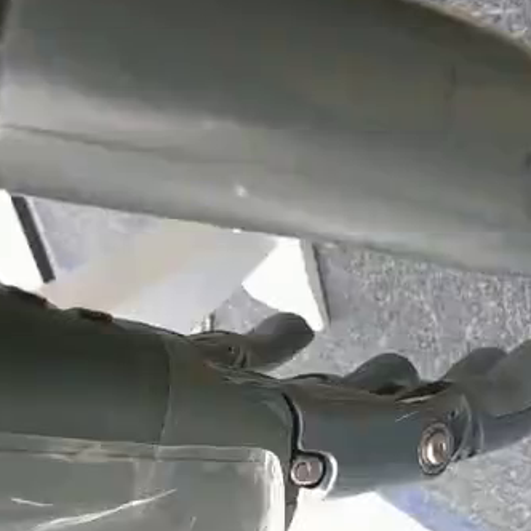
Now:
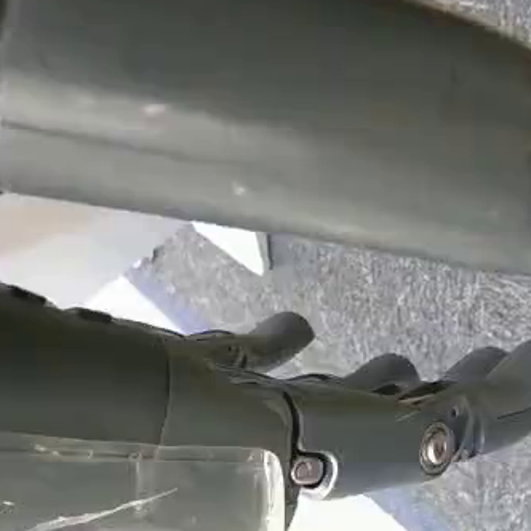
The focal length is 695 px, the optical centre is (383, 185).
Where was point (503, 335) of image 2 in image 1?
out of view
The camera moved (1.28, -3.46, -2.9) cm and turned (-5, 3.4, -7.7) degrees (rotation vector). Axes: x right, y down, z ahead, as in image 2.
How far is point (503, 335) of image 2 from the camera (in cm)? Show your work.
In image 1: out of view, so can't triangulate
Depth ~ 85.5 cm
